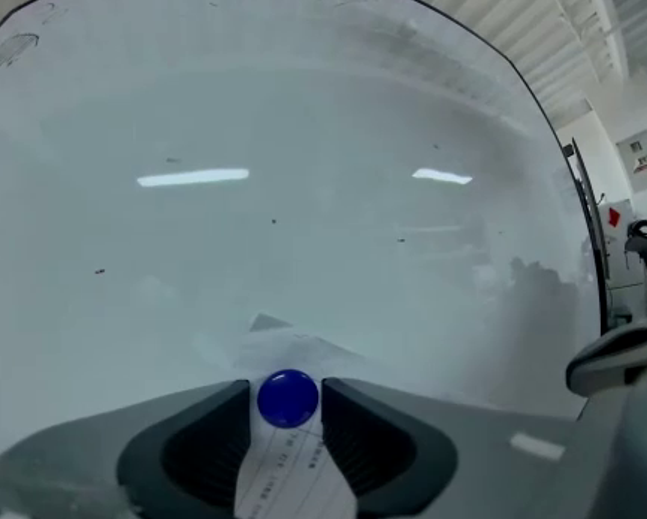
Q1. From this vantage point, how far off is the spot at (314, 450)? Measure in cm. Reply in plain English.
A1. The spot at (314, 450) is at a depth of 10.1 cm.

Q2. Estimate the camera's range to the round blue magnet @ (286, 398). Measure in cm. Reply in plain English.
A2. The depth of the round blue magnet @ (286, 398) is 9.5 cm.

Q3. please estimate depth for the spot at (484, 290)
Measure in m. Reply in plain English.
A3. Measured from the camera, the spot at (484, 290) is 0.168 m away.

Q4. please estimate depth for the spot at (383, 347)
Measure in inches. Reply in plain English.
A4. The spot at (383, 347) is at a depth of 5.0 in.

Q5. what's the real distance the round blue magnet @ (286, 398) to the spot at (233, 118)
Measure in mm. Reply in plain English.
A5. The distance of the round blue magnet @ (286, 398) from the spot at (233, 118) is about 160 mm.

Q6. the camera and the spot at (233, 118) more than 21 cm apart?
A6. No

